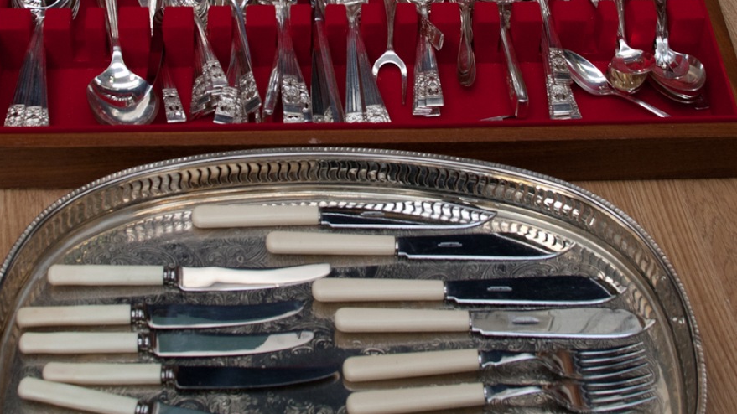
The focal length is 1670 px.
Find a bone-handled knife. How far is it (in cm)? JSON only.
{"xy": [419, 245], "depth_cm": 116.9}
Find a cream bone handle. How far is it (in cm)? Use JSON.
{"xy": [400, 319], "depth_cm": 111.8}
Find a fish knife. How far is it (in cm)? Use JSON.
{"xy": [156, 315], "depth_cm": 112.0}
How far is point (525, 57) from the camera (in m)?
1.35
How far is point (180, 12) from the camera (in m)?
1.32
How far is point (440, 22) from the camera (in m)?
1.32
